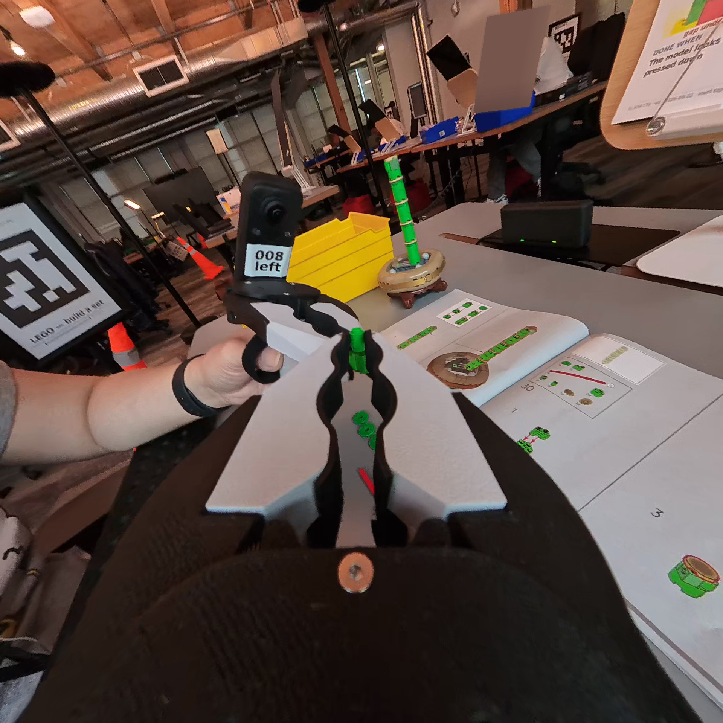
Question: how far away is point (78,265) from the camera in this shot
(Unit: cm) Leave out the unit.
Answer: 70.3

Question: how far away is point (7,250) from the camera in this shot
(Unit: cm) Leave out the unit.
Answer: 60.9

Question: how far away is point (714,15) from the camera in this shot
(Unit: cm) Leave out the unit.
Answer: 22.8

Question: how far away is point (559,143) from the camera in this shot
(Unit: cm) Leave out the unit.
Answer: 223.5

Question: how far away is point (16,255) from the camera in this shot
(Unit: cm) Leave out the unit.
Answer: 62.0

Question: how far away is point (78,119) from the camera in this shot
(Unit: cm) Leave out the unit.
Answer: 449.8

